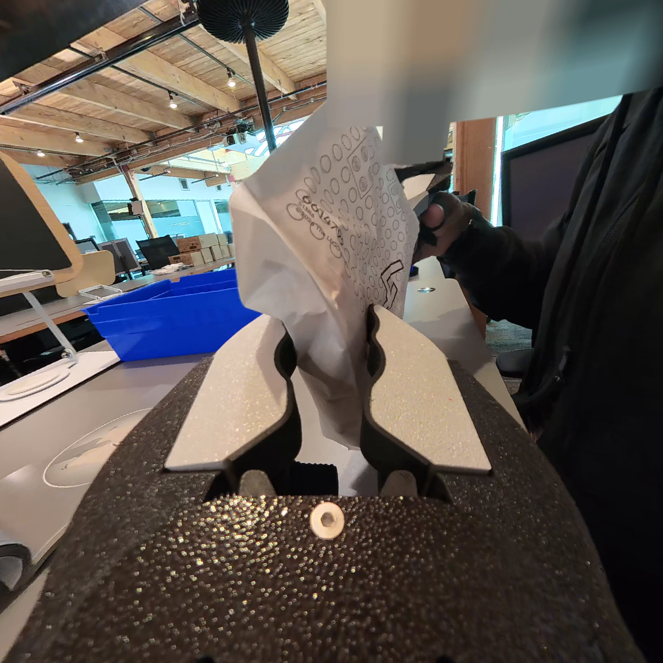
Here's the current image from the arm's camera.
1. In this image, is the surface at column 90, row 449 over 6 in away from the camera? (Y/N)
Y
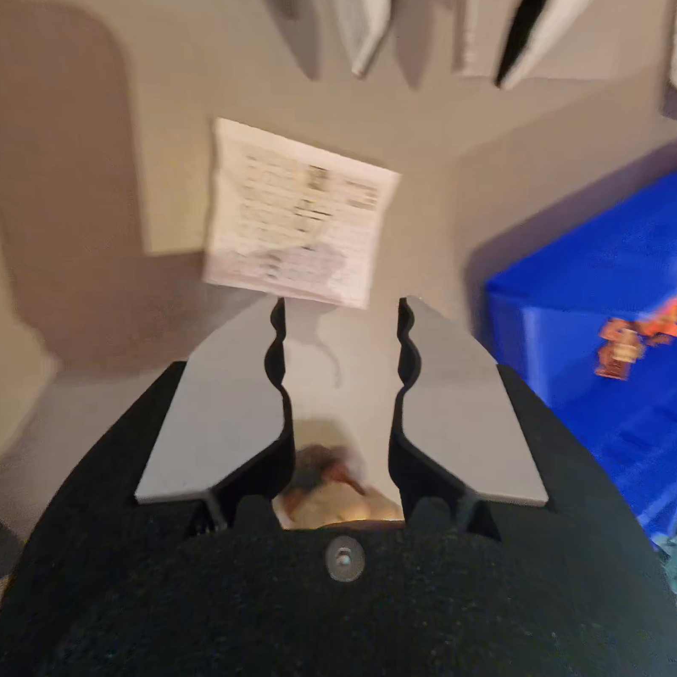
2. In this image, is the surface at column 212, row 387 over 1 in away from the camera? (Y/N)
Y
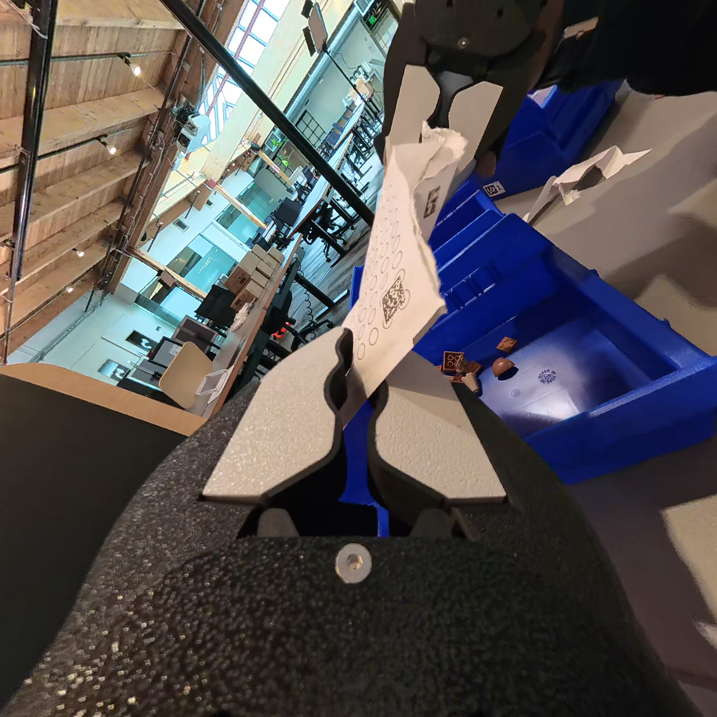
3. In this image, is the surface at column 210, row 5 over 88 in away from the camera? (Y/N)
Y
